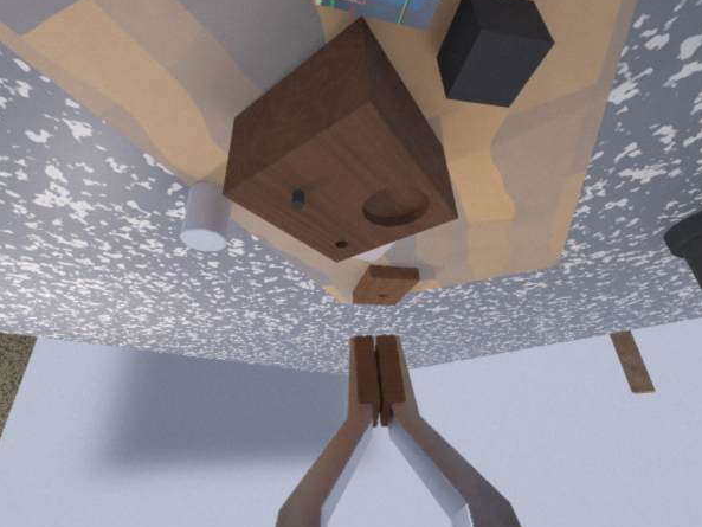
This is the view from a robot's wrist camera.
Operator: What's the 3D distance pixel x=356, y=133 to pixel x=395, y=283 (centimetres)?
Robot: 29.0
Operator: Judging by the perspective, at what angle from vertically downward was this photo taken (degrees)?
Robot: 63
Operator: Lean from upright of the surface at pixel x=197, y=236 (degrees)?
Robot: 89
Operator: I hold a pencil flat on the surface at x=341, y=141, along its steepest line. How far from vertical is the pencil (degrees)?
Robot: 90
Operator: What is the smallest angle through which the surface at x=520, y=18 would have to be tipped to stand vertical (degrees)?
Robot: 0
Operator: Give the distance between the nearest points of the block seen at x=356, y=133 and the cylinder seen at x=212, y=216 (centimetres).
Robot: 6.2
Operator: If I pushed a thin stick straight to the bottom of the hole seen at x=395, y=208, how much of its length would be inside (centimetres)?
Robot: 0.8
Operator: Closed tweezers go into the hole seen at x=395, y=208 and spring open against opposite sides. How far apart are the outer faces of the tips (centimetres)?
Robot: 4.1
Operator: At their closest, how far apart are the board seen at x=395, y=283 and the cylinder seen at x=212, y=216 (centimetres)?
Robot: 18.5
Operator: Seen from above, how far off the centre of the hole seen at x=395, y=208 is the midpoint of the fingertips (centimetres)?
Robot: 4.9
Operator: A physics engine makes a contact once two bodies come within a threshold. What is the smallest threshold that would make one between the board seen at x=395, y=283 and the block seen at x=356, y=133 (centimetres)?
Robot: 13.6
